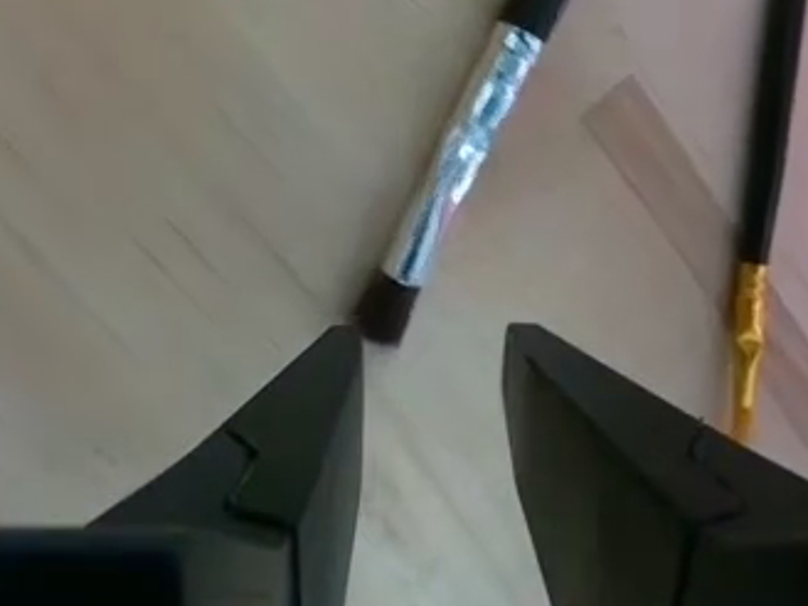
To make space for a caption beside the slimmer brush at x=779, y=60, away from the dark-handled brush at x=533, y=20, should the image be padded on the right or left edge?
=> right
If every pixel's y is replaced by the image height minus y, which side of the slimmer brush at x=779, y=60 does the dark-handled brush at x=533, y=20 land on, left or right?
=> left
